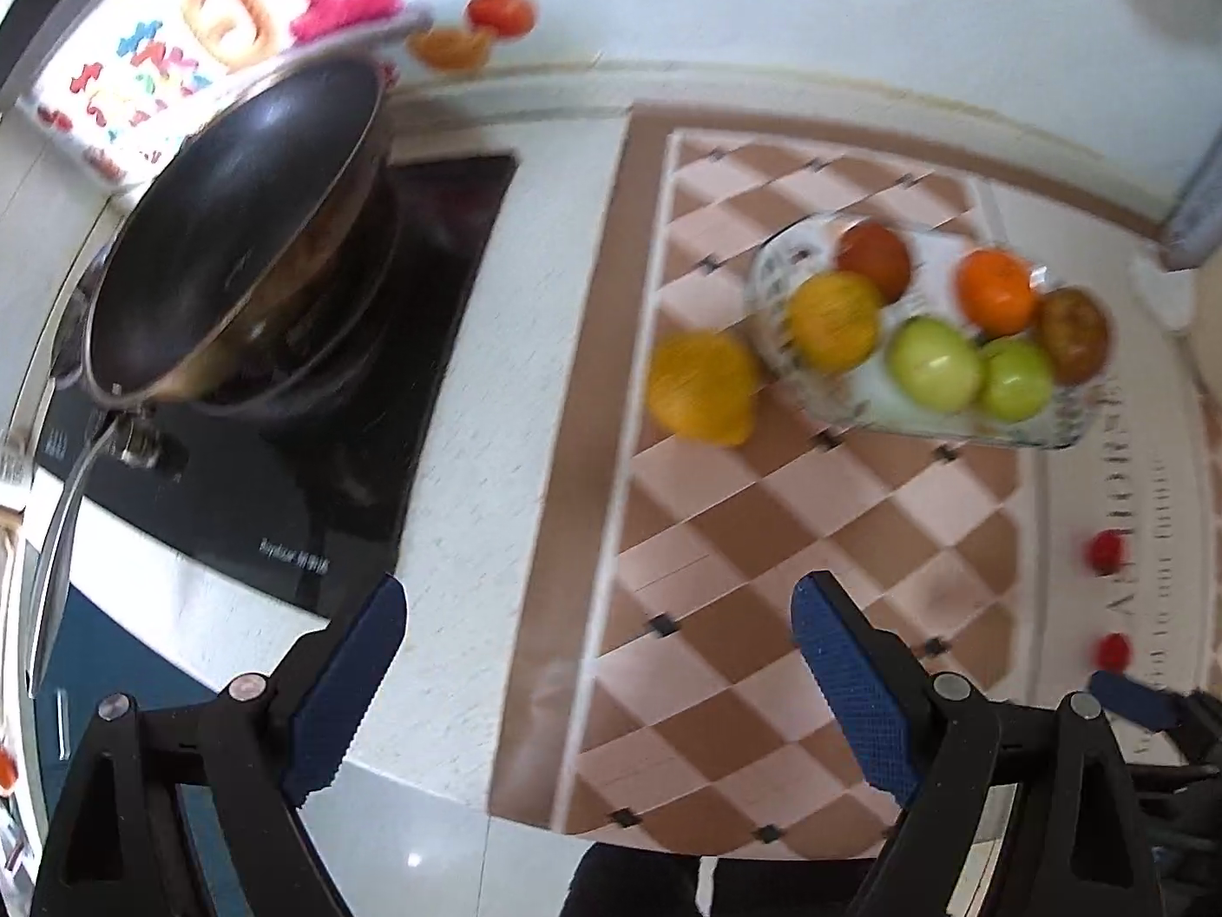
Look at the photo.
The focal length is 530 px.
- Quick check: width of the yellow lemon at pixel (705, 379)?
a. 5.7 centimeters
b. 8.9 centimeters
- a.
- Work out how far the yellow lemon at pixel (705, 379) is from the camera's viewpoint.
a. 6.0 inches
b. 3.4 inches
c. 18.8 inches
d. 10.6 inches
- d.
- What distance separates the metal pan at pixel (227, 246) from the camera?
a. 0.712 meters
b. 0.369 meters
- b.
